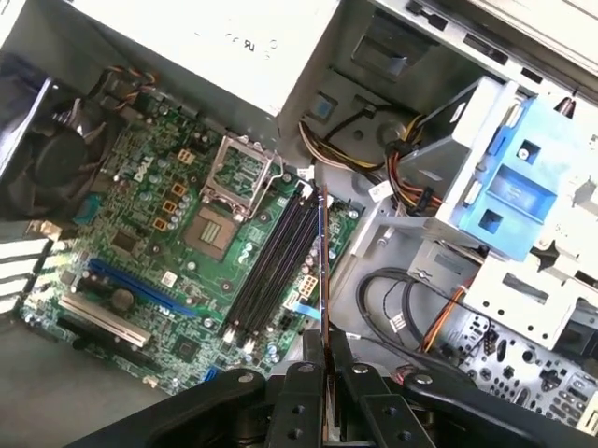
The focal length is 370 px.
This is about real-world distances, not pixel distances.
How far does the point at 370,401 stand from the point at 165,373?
312 millimetres

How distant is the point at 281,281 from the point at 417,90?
0.20 metres

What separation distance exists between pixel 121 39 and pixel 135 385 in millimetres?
295

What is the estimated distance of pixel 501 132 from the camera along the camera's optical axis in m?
0.20

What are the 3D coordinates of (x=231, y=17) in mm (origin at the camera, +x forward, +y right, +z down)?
(204, -38, -118)

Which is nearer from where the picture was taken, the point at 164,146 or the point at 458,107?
the point at 458,107

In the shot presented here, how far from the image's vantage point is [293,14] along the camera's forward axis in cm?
20.5

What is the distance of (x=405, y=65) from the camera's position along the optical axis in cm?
20.8

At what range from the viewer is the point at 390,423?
8.3 centimetres

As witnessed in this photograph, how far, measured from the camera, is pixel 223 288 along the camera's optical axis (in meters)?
0.35

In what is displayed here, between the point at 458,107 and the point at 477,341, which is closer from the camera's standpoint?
the point at 458,107

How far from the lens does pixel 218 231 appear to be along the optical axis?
34.9 cm

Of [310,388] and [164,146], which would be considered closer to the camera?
[310,388]

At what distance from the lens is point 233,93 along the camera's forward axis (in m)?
0.21

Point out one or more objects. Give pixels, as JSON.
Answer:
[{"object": "ram", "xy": [323, 261]}]

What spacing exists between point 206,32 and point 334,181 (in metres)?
0.19

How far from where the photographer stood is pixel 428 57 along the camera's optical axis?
0.23 meters

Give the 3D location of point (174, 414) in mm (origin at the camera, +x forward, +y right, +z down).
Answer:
(88, -30, 45)
